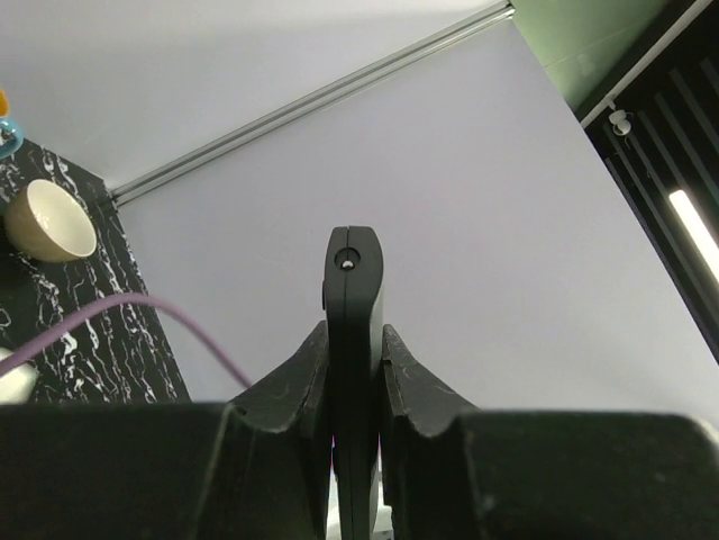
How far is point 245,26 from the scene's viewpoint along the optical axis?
694mm

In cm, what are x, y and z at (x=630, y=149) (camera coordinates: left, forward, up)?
(-142.8, 229.5, 66.2)

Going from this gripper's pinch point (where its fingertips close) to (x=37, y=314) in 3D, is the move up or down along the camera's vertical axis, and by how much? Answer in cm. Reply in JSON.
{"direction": "down", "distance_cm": 3.2}

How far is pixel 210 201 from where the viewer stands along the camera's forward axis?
37.21 inches

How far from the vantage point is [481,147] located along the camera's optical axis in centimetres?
91.4

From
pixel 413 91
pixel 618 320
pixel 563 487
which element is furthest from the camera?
pixel 413 91

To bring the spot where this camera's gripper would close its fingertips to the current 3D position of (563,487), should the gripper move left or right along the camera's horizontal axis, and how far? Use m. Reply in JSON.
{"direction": "right", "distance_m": 0.016}

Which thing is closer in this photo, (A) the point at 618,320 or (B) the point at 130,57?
(B) the point at 130,57

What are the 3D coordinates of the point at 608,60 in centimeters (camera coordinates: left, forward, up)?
(-125.8, 220.4, 108.8)

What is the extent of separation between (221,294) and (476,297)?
52.5cm

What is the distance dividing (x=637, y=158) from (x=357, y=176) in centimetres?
202.7

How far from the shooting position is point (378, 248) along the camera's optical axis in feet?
0.33

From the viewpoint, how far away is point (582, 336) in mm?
852

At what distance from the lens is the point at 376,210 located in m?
0.92

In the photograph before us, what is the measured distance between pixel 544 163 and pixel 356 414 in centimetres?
91.7

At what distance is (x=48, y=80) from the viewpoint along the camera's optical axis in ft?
2.05

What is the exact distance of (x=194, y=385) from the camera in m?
0.86

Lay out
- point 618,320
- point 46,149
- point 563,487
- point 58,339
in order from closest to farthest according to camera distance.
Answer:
point 563,487
point 58,339
point 46,149
point 618,320

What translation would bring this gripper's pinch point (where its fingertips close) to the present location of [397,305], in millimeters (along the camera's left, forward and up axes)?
(-74, 738, -44)

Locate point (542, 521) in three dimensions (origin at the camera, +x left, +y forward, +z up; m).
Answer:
(-0.012, 0.029, -0.017)

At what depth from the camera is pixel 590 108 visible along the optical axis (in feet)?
7.85

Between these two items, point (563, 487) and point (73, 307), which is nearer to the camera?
point (563, 487)

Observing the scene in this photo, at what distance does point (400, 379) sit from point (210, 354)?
0.88 m

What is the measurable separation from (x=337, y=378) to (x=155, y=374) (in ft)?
2.46

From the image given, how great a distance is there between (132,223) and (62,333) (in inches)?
17.76

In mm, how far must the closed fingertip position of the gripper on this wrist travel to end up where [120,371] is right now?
637

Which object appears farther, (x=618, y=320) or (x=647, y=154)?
(x=647, y=154)
